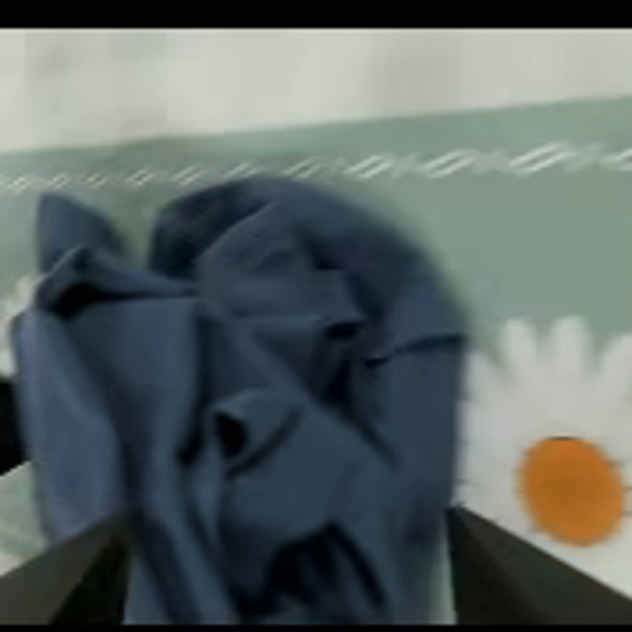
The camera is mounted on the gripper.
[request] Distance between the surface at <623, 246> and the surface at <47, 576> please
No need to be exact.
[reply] about 21 centimeters
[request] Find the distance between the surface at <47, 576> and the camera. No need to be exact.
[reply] about 14 centimeters
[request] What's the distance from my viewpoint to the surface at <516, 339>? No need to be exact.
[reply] about 29 centimeters
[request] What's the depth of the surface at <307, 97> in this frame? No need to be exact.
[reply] about 35 centimeters
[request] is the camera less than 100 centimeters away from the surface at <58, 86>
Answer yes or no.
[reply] yes
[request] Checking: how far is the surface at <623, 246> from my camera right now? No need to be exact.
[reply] about 27 centimeters
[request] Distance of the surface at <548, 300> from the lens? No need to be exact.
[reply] about 29 centimeters
